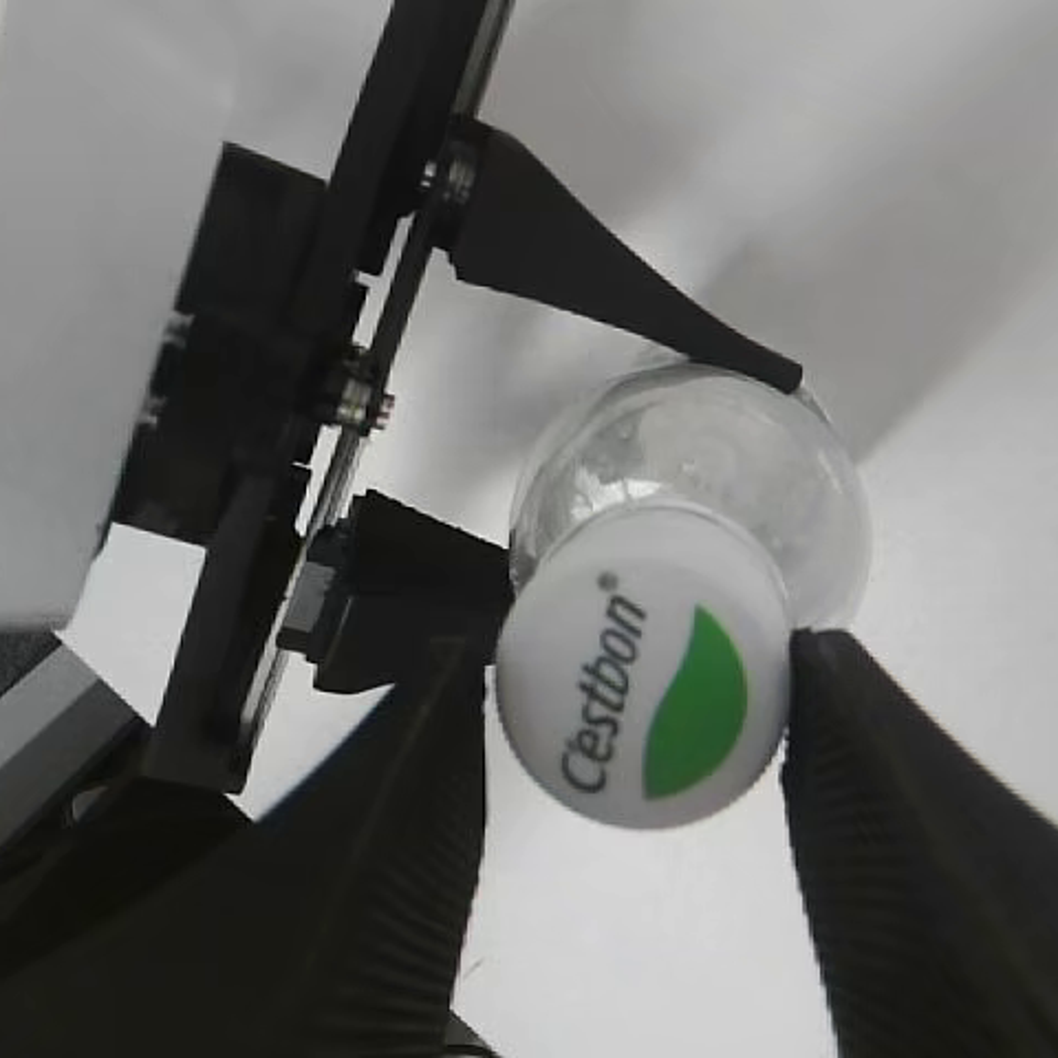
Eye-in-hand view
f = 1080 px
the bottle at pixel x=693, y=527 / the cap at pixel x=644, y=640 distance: 14 mm
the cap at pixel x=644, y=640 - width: 31 mm
